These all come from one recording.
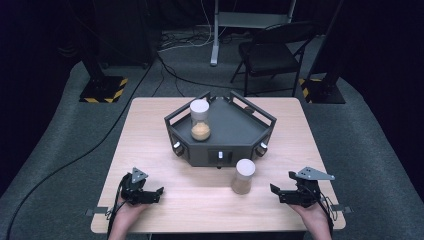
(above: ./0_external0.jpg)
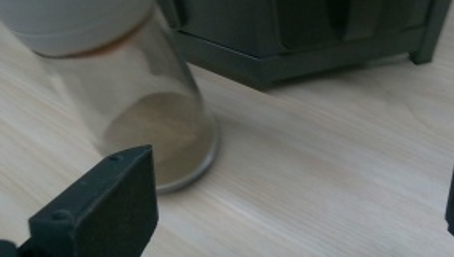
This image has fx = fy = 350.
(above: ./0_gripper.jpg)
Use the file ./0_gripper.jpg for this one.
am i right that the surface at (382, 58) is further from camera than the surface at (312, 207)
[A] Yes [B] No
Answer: A
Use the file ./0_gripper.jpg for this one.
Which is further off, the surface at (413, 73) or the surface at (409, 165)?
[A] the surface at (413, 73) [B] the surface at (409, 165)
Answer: A
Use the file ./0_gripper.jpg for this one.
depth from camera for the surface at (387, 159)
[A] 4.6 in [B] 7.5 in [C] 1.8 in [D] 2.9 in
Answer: B
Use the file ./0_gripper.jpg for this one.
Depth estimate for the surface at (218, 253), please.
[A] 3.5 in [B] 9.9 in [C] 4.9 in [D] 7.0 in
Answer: D
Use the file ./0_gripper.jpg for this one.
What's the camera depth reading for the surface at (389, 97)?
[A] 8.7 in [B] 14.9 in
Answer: A
